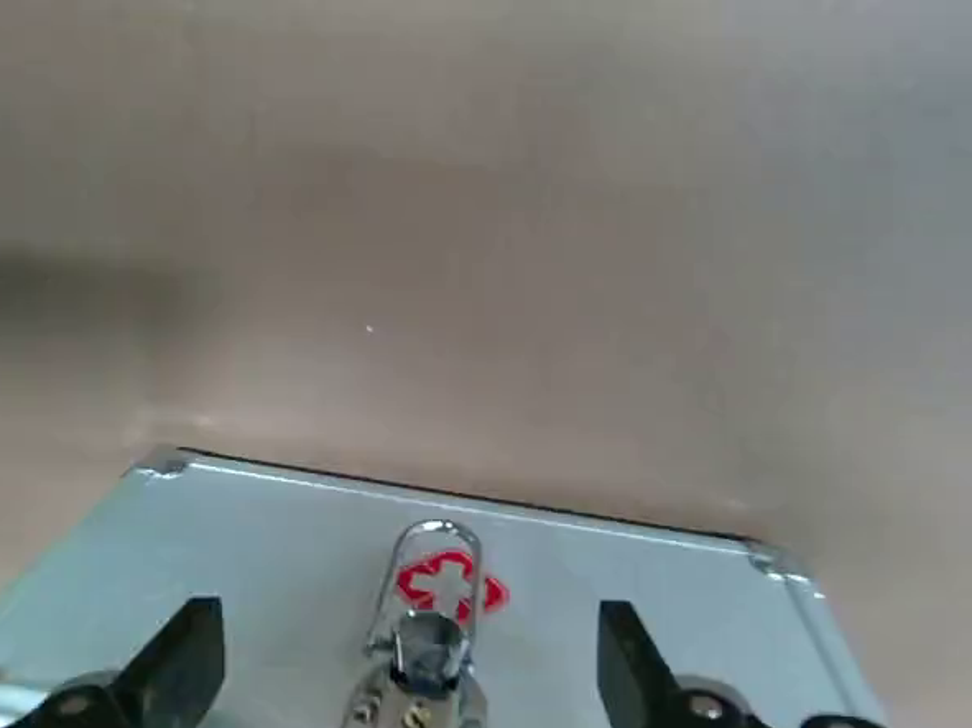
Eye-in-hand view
(1) Which way and how far, horizontally and vertically, to line the fingers up with the small metal latch?
Solution: Along its own axes, the gripper should go toward the small metal latch by 2mm to the right and 14mm down.
